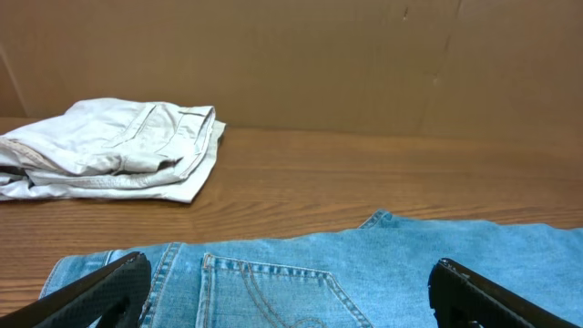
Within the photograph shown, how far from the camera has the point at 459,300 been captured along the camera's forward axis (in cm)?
8.0

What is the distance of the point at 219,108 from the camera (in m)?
0.603

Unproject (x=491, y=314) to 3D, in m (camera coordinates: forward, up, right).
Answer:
(0.068, -0.035, 0.046)

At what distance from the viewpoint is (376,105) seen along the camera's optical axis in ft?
2.036

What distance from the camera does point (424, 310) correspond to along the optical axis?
0.912ft

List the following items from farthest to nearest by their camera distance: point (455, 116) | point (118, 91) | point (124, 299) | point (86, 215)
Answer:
point (455, 116)
point (118, 91)
point (86, 215)
point (124, 299)

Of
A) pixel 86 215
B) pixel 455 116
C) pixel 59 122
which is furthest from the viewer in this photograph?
pixel 455 116

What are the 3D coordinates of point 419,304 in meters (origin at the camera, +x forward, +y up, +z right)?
(0.283, -0.135, 0.122)

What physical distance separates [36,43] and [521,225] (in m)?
0.839

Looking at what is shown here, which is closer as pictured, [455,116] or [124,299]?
[124,299]

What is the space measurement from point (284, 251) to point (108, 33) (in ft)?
1.628

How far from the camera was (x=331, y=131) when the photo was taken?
25.13 inches

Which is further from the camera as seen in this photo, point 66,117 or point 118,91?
point 118,91

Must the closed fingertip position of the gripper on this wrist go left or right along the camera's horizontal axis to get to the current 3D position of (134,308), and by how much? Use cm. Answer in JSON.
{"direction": "left", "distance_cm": 4.6}

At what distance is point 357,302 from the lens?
0.917ft

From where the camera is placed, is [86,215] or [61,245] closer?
[61,245]

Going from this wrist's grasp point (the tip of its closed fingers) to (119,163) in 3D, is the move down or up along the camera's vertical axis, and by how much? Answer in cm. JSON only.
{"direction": "up", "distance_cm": 3.6}

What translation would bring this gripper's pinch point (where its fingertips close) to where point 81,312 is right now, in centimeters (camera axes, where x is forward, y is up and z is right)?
(-3.0, 0.1, -4.6)

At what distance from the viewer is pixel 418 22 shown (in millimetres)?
542

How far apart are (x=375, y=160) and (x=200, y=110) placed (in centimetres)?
33.1

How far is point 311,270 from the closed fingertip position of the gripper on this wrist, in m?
0.227

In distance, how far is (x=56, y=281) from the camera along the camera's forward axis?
268 mm

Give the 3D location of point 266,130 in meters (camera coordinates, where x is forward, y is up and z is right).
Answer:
(0.613, 0.071, -0.053)

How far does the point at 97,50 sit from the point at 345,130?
0.502 m

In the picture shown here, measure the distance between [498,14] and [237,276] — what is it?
2.102 feet

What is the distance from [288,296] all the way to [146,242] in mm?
166

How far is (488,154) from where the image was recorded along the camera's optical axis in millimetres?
612
